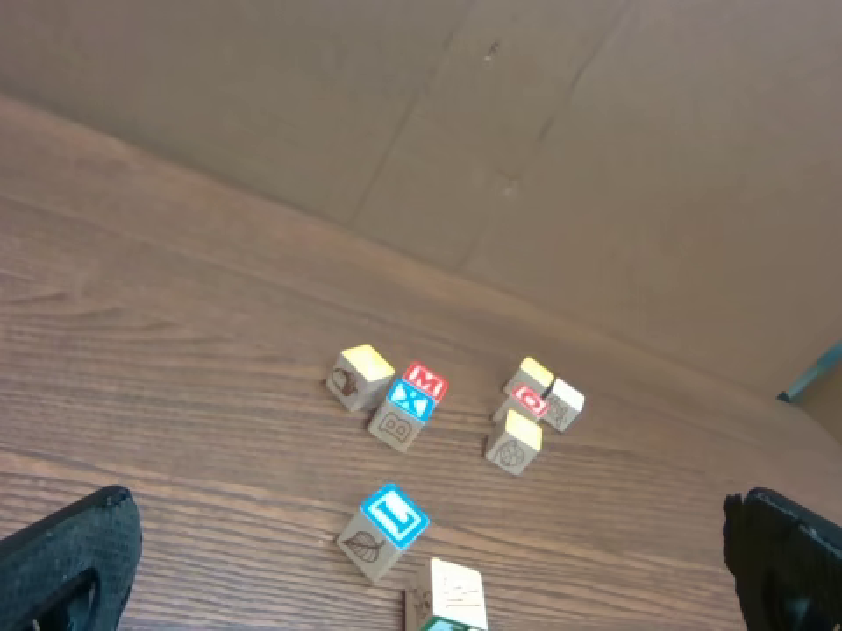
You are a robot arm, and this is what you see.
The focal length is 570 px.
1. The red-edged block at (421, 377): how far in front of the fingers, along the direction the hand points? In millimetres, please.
~273 mm
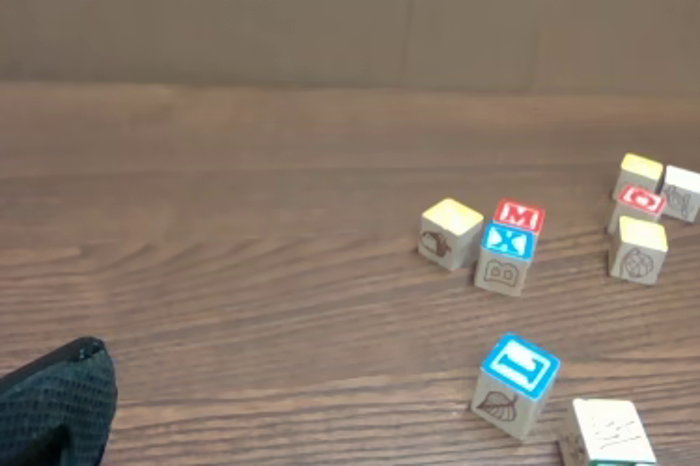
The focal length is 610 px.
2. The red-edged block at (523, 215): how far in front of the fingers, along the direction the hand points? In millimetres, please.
~271 mm
